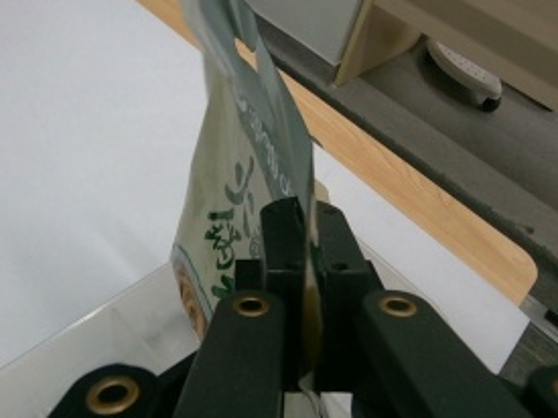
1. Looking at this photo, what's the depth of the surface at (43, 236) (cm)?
30.2 cm
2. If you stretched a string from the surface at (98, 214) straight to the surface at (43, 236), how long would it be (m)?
0.041 m
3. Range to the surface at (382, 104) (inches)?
64.6 in
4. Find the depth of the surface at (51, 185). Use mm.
331 mm
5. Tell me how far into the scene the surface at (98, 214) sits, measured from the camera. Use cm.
32.5 cm
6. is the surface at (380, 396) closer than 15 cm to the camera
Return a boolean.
true
